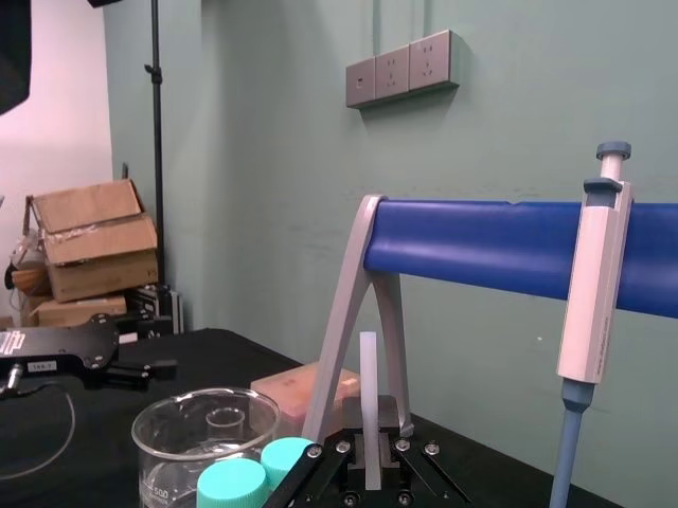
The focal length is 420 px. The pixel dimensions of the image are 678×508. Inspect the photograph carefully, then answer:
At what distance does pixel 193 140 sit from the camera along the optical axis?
157.5cm

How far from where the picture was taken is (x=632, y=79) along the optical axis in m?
0.56

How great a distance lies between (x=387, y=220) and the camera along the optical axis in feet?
1.26

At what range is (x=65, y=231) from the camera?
161.5cm

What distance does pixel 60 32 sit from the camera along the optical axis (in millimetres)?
2211

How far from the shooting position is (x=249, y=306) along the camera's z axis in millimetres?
1364

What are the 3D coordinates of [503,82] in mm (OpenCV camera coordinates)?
(266, -297, 688)

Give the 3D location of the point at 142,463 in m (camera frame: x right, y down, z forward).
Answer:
(-0.120, 0.121, 0.247)

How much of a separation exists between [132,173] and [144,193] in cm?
20.6

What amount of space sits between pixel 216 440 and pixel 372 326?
0.66 meters

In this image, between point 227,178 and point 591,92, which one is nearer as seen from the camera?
point 591,92

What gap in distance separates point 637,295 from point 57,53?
2.83 meters

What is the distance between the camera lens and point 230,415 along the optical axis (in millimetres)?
313

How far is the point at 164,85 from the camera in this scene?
1740 mm

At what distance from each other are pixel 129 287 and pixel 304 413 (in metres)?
1.60

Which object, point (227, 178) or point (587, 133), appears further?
point (227, 178)

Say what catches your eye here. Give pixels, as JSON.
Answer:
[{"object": "stirring rod", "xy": [369, 381]}]

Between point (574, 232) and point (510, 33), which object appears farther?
point (510, 33)
